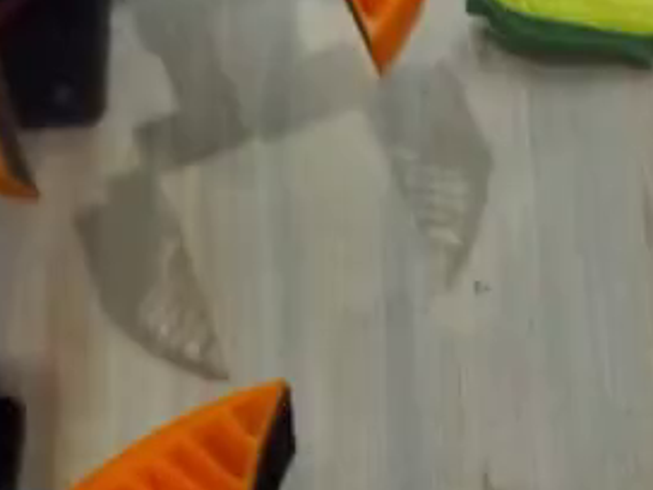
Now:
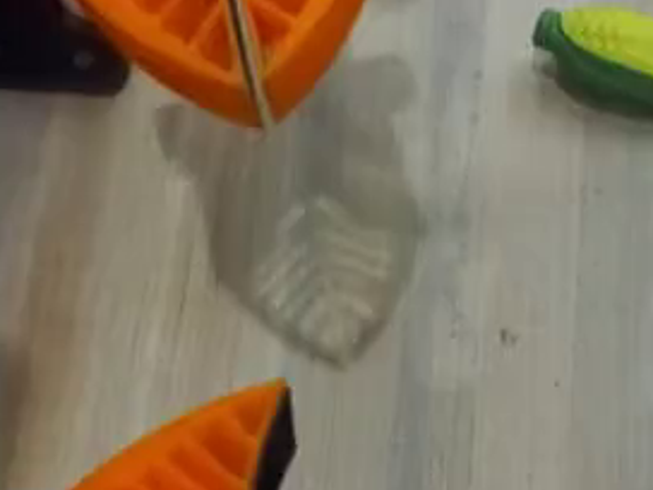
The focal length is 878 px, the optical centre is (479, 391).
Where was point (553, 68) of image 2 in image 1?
[490, 33]
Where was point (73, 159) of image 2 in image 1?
[67, 188]
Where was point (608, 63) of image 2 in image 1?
[537, 18]
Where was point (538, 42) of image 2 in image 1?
[473, 10]
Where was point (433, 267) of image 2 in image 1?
[404, 235]
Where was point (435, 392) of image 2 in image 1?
[422, 349]
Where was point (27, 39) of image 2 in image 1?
[8, 85]
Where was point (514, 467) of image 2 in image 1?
[503, 406]
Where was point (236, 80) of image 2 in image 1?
moved
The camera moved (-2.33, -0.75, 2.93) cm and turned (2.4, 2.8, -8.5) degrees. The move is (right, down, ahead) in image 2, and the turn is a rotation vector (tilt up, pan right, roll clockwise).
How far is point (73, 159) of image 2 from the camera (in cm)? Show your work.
Same point in image 1: (67, 188)
Lens distortion: small
With the camera's turn undone = (67, 188) rotated by (-2.4, -2.8, 8.5) degrees = (51, 160)
Shift in x = 51 - 73 = -22 px
Pixels from centre = 51 - 479 = -428 px
Depth = (focal length × move right - pixels from centre × move ahead) / shift = (878 × (-2.33) - (-428) × 2.93) / (-22) = (-2045.74 - (-1254.04)) / (-22) = -791.7 / (-22) = 36.0 cm
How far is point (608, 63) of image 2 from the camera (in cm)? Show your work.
Same point in image 1: (537, 18)
Lens distortion: small
With the camera's turn undone = (537, 18) rotated by (-2.4, -2.8, 8.5) degrees = (544, 71)
Shift in x = 544 - 608 = -64 px
Pixels from centre = 544 - 479 = 65 px
Depth = (focal length × move right - pixels from centre × move ahead) / shift = (878 × (-2.33) - 65 × 2.93) / (-64) = (-2045.74 - 190.45) / (-64) = -2236.19 / (-64) = 34.9 cm
